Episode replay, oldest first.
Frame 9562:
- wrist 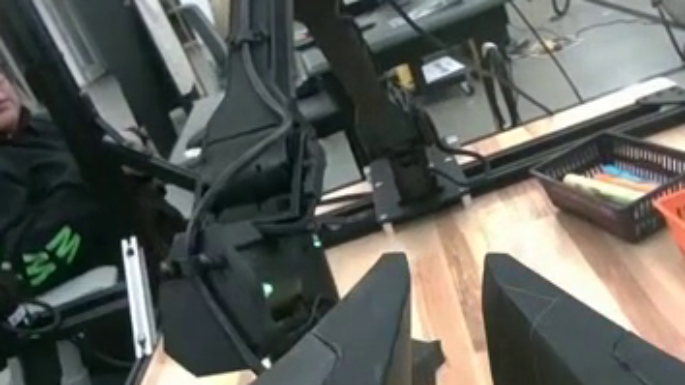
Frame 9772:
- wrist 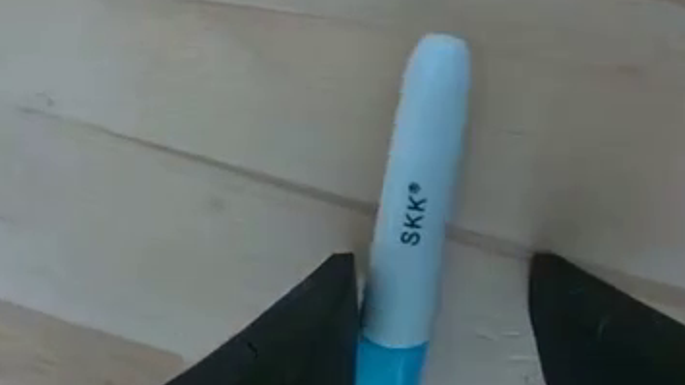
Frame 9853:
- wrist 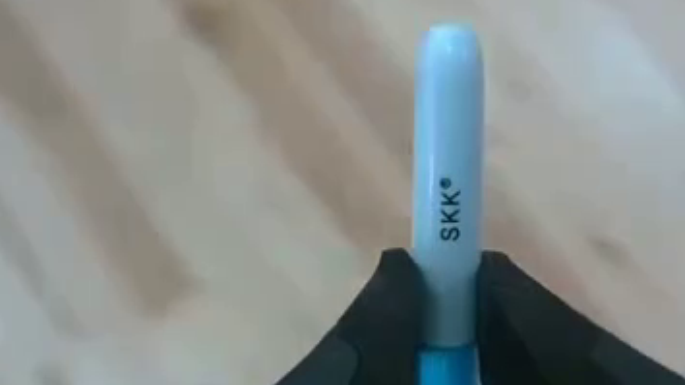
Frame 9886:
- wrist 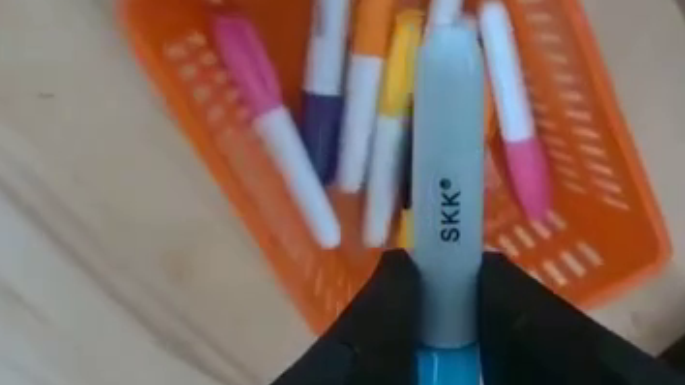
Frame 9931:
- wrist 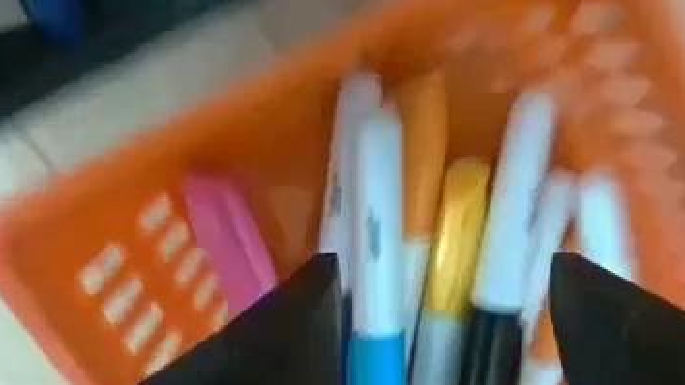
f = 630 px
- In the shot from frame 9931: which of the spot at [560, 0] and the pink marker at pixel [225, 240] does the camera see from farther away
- My answer is the pink marker at pixel [225, 240].
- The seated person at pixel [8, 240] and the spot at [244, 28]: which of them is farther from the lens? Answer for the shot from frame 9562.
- The seated person at pixel [8, 240], it's more distant.
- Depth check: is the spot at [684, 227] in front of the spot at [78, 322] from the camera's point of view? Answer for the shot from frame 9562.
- yes
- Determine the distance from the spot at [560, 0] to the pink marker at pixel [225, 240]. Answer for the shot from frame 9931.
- Estimated: 8.9 cm.
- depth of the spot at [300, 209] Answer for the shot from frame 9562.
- Somewhere near 40.0 cm.
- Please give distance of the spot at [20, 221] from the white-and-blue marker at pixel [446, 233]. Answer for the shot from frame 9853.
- My estimate is 39.2 cm.
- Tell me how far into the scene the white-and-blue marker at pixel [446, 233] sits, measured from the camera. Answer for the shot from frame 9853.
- Roughly 9.4 cm.
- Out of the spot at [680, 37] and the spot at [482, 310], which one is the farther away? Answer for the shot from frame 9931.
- Farther: the spot at [482, 310]
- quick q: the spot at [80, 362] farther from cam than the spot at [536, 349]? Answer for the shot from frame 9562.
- yes
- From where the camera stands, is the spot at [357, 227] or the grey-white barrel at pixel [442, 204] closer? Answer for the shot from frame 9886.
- The grey-white barrel at pixel [442, 204] is closer to the camera.
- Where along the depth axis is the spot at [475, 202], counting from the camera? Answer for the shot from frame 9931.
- The camera is 14.2 cm from the spot at [475, 202].
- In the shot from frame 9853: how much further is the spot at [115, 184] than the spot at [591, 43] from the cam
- 10.1 cm farther.
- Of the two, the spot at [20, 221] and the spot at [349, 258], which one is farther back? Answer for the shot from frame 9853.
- The spot at [20, 221], by depth.
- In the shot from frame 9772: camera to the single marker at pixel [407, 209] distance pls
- Depth: 8.8 cm.
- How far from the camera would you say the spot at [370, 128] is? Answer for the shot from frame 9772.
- Somewhere near 8.8 cm.
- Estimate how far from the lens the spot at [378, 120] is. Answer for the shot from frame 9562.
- Roughly 74.9 cm from the viewpoint.
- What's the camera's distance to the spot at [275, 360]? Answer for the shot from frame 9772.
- 7.0 cm, roughly.
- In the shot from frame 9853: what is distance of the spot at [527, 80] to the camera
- Somewhere near 30.0 cm.
